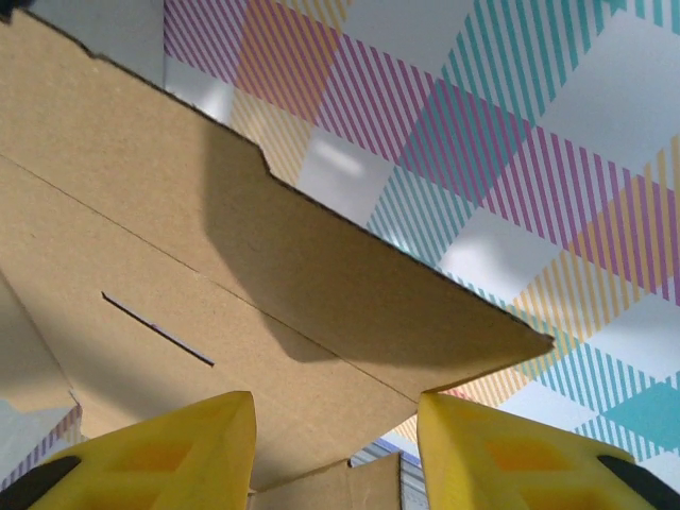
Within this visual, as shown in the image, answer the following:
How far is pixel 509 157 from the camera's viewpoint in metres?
0.356

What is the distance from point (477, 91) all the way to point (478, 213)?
0.114 metres

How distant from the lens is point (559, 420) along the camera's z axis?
1.753ft

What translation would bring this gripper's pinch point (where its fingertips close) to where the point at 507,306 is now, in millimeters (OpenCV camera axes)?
(188, 20, 361)

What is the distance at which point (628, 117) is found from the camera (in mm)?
307

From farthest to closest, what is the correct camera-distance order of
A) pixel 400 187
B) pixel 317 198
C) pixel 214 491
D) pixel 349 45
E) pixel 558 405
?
pixel 558 405
pixel 317 198
pixel 400 187
pixel 349 45
pixel 214 491

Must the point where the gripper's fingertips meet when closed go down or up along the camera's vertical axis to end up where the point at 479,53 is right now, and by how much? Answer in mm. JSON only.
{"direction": "up", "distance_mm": 191}

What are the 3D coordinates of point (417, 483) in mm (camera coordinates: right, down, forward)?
(129, 354, 643)

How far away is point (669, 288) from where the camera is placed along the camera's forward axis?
0.375 metres

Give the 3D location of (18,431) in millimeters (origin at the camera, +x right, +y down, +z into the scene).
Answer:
(-375, 209, 491)

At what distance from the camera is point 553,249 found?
15.48 inches

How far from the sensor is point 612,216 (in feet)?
1.163

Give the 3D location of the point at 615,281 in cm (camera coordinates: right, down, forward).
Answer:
(26.6, 2.3, 39.0)

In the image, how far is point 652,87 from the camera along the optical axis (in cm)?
29.1

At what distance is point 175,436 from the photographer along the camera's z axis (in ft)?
0.232

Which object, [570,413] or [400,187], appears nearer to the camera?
[400,187]

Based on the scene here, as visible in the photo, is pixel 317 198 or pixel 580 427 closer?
pixel 317 198

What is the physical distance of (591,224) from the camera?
0.366 metres

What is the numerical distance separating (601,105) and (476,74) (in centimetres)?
9.5

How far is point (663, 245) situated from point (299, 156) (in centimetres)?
34.2

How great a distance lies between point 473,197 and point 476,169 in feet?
0.093

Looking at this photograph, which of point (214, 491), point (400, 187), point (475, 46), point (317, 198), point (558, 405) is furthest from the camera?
point (558, 405)

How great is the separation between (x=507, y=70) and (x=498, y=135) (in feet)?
0.170

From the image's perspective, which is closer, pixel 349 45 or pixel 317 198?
pixel 349 45

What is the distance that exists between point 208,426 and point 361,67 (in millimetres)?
344

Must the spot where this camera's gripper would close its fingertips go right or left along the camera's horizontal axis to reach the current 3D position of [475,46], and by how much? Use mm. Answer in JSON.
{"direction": "right", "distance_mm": 107}

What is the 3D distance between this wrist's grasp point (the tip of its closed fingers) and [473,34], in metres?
0.315
